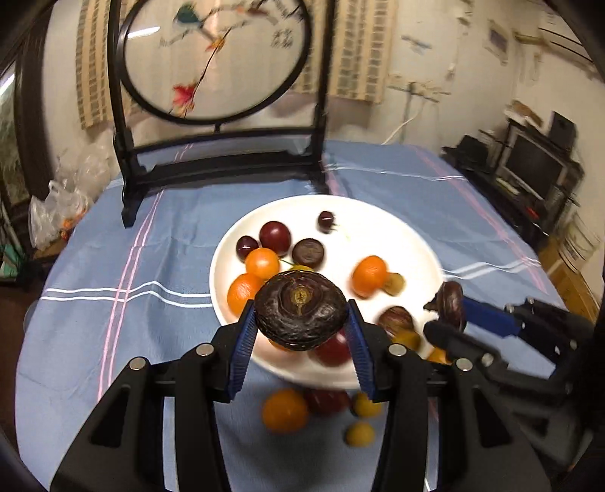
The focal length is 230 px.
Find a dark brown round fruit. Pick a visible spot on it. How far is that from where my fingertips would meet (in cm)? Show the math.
Where the fingertips would meet: at (299, 309), depth: about 13.1 cm
Dark brown round fruit: at (307, 251), depth: about 25.3 cm
Forward = object depth - fingertip depth = 25.3 - 13.1 = 12.2 cm
Right of the fingertips: about 0.8 cm
Down from the fingertips: about -3.1 cm
Total distance = sqrt(forward^2 + right^2 + down^2) = sqrt(12.2^2 + 0.8^2 + (-3.1)^2) = 12.6 cm
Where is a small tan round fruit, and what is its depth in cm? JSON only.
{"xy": [393, 286], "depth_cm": 23.3}
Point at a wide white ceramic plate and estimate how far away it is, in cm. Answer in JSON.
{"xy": [366, 229], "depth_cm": 31.2}
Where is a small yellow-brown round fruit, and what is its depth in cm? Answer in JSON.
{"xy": [360, 434], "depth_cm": 13.2}
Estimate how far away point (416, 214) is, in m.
0.378
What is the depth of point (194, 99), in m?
0.271
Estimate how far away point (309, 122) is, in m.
0.993
